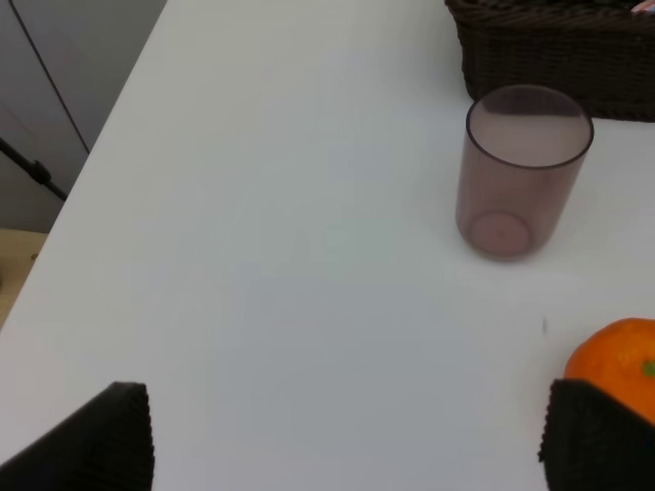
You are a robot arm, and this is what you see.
Query: If the end effector travels 600 millimetres straight along where it's pointed, does it stop short of the dark basket at x=583, y=48?
[A] No [B] Yes
Result: [A]
Query: How far apart sideways are the gripper tips and the cup at x=528, y=138, and in what direction?
[A] 120 millimetres to the right [B] 120 millimetres to the left
Result: [A]
Query: If the gripper moves 340 millimetres in the direction it points, is it still short of the orange at x=615, y=360, or not?
[A] Yes [B] No
Result: [B]
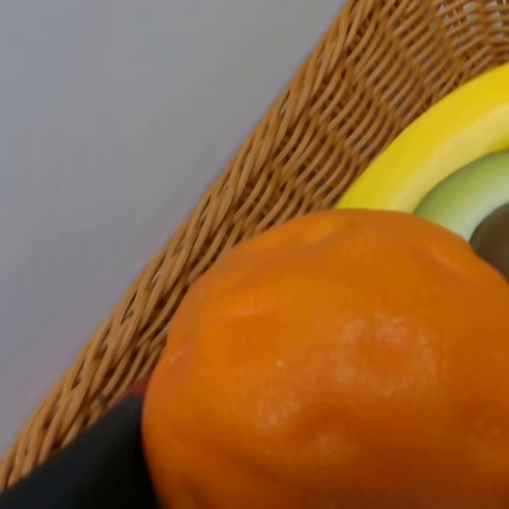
Query: If the end effector travels 350 millimetres straight along where it's pointed, does it stop short of the tan basket at x=394, y=53?
[A] Yes [B] No
Result: [B]
Query: How far apart sideways are the gripper tips and the orange at x=412, y=407, and in what direction? Use mm.
Result: 6 millimetres to the right.
